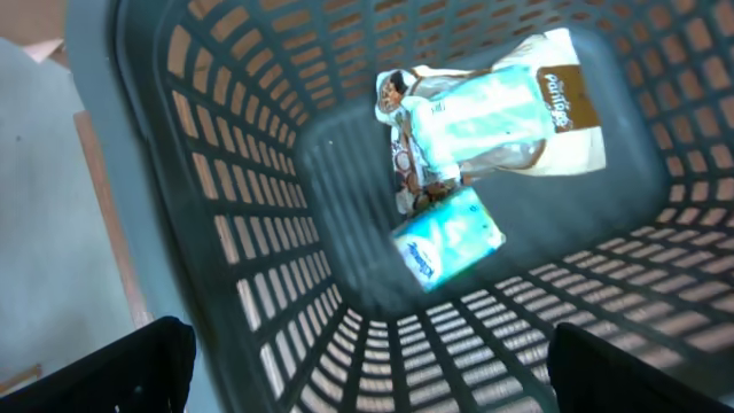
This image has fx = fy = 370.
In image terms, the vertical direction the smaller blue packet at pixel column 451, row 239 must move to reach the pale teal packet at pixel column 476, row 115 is up.
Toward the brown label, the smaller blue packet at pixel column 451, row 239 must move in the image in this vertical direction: up.
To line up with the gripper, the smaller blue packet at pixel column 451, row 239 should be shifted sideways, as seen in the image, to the left.
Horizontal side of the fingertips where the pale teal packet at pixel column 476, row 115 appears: right
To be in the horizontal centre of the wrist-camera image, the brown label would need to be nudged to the left.
